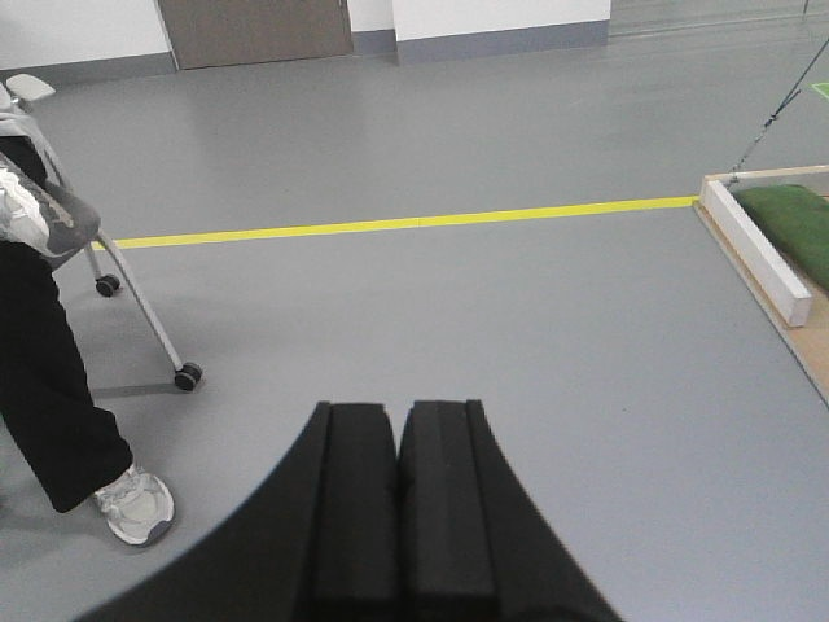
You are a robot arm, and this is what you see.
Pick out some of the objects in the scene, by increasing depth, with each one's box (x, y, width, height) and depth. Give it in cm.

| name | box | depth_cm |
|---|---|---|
| white sneaker | [93, 465, 82, 82] | 112.0 |
| wooden frame box | [696, 166, 133, 237] | 130.8 |
| green turf mat | [733, 185, 96, 104] | 150.7 |

